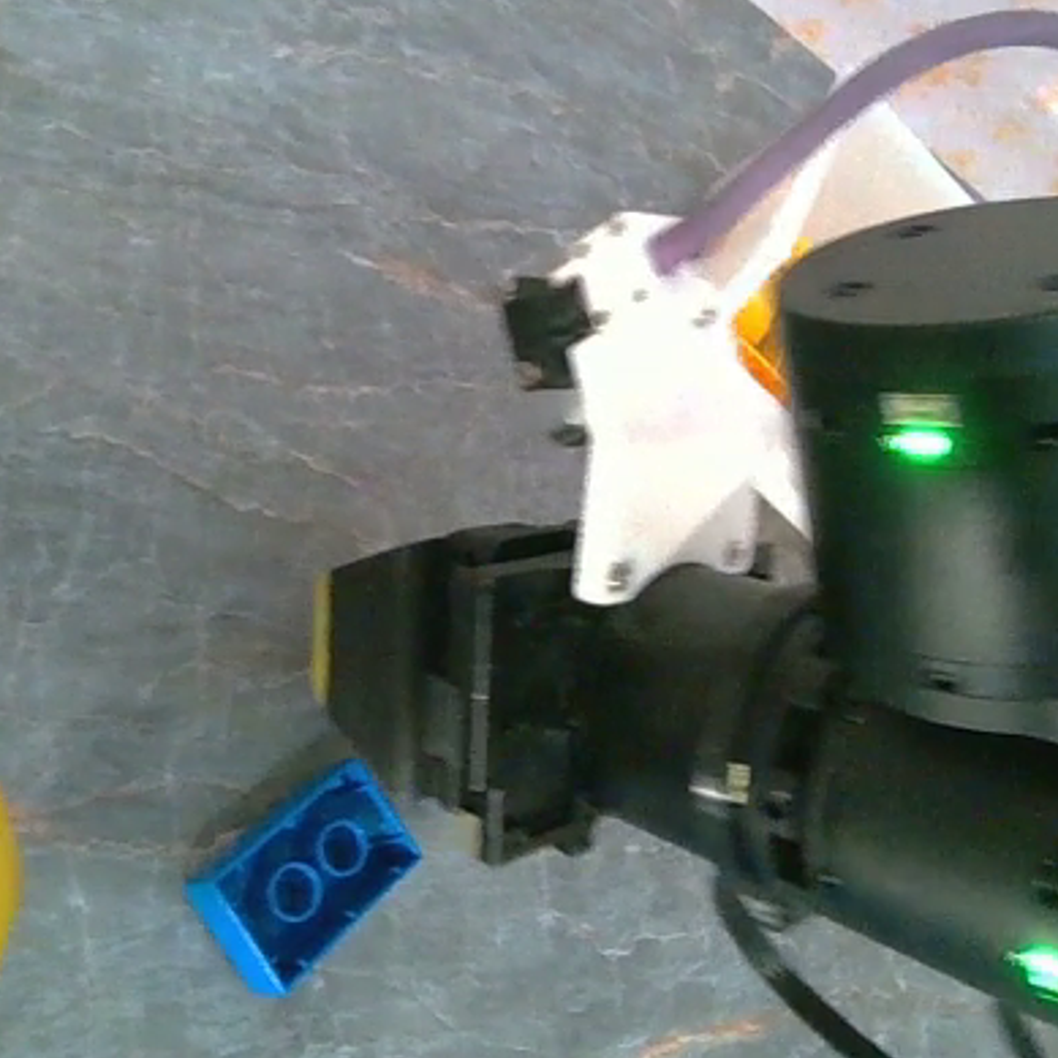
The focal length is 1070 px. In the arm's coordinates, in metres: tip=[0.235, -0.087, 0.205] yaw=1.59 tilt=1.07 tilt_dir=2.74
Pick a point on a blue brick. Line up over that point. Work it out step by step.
Blue brick: at (308, 871)
Spot straight below the gripper: (10, 921)
Offset right in the picture ≈ 0.061 m
Offset up in the picture ≈ 0.013 m
Picture right, in the arm's axes = (cos(yaw), sin(yaw)) = (cos(1.59), sin(1.59)) = (-0.019, 1.000)
Picture up, in the arm's axes = (-sin(yaw), cos(yaw)) = (-1.000, -0.019)
Move = offset right * picture right + offset up * picture up = 0.061 * (-0.019, 1.000) + 0.013 * (-1.000, -0.019) = (-0.014, 0.061) m
Goal = tip + move = (0.235, -0.087) + (-0.014, 0.061) = (0.221, -0.026) m
Distance to move = sqrt((-0.014)^2 + 0.061^2) = 0.063 m
Lined up before moving (within 0.02 m)? 0.063 >= 0.02, so no
